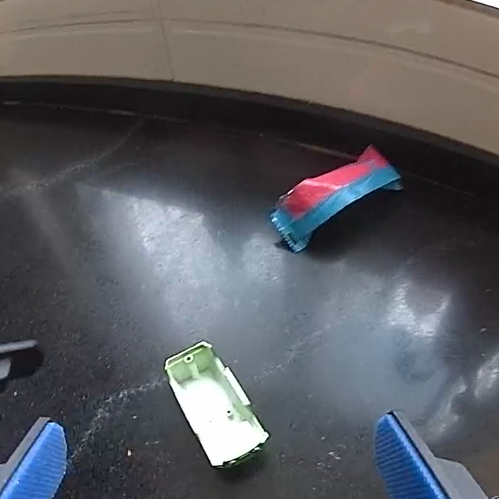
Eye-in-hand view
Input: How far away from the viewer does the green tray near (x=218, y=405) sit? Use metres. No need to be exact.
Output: 0.26 metres
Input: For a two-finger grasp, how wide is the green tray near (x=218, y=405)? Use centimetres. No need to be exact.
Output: 4 centimetres
